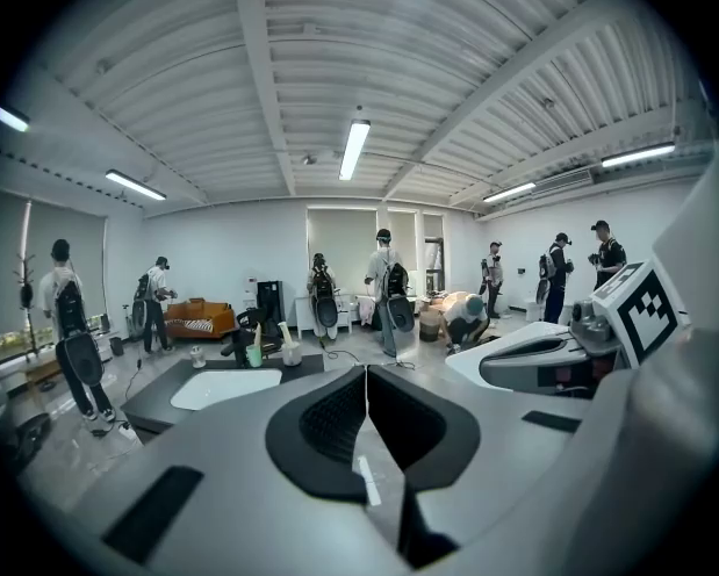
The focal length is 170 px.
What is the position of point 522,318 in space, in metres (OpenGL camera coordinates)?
(3.497, -0.690, -2.946)

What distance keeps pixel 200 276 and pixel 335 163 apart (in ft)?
10.86

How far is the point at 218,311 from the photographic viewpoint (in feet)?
9.11

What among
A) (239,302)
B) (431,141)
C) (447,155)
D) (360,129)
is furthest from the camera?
(239,302)

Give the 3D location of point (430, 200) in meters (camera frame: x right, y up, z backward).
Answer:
(1.643, 2.032, -3.629)

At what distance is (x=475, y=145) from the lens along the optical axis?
5.787ft

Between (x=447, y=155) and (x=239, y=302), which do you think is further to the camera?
(x=239, y=302)

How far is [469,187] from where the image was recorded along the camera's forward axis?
9.937ft

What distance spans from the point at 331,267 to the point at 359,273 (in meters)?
0.61

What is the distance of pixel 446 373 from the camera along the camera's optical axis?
0.99 m

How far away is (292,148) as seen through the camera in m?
1.88

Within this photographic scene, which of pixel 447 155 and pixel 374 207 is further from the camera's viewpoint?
pixel 374 207

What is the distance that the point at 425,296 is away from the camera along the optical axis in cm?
369.5

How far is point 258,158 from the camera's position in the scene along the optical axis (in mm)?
1939

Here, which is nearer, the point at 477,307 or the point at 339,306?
the point at 477,307

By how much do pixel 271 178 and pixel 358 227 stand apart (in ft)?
6.45

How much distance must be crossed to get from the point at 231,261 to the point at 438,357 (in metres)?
3.87

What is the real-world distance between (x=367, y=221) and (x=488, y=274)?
2955 mm

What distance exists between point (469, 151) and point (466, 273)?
10.055 feet

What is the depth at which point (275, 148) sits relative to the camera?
158.5cm

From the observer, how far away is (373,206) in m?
3.62

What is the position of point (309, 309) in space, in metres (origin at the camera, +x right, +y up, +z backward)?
(-0.867, -0.376, -2.973)

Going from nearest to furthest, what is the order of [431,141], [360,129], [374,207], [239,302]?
1. [360,129]
2. [431,141]
3. [239,302]
4. [374,207]
